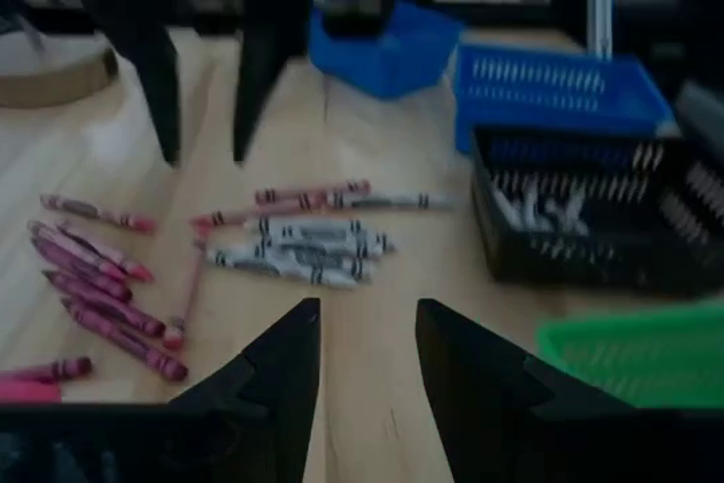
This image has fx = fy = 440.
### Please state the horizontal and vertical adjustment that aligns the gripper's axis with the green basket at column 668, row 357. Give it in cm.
Right by 13.8 centimetres and down by 5.6 centimetres

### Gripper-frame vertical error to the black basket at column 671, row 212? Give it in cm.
Down by 2.3 centimetres

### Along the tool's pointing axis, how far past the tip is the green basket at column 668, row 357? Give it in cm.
6.5 centimetres

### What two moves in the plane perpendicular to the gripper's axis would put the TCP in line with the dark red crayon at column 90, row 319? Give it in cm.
Left by 14.0 centimetres and down by 6.1 centimetres

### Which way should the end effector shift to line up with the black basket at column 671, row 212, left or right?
Right

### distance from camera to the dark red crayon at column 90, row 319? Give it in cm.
23.0 centimetres

